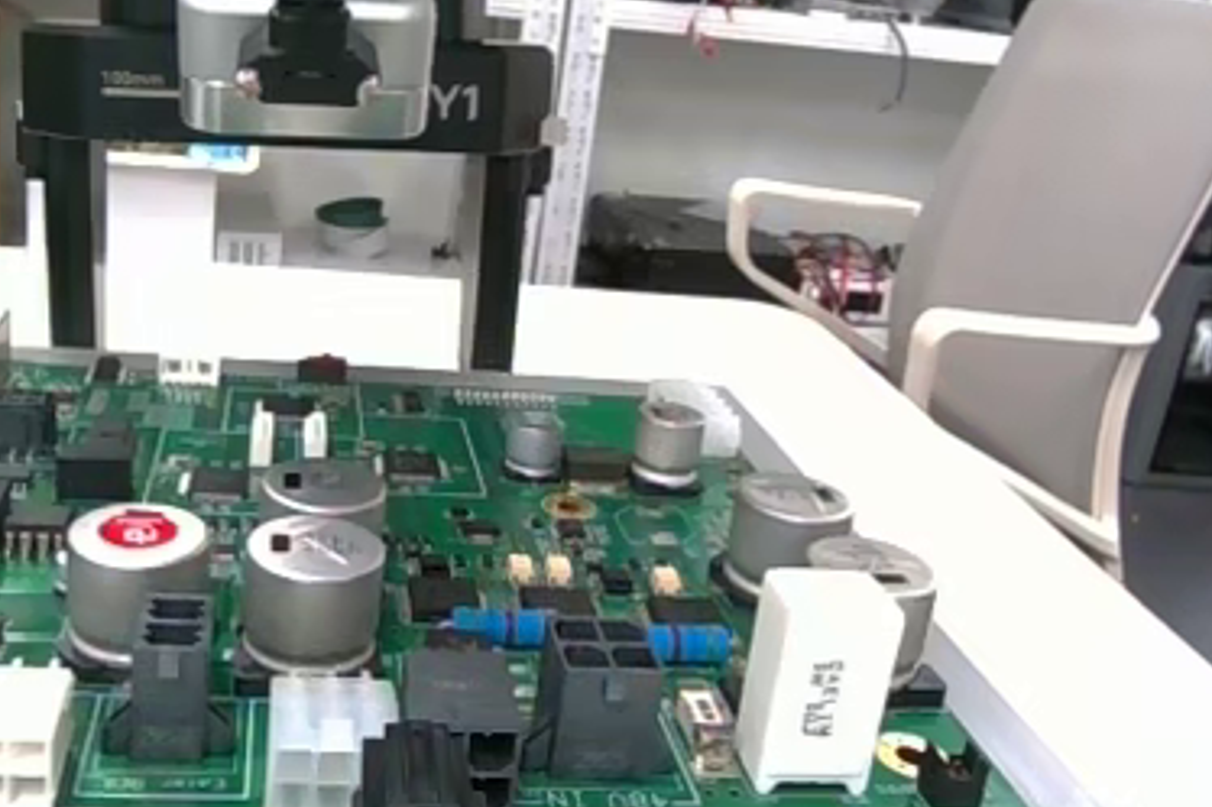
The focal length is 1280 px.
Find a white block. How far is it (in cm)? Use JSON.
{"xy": [821, 669], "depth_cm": 16.2}
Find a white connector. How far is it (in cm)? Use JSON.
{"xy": [312, 740], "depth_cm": 15.0}
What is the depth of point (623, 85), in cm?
264.8
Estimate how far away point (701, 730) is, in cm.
17.4
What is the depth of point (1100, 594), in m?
0.53
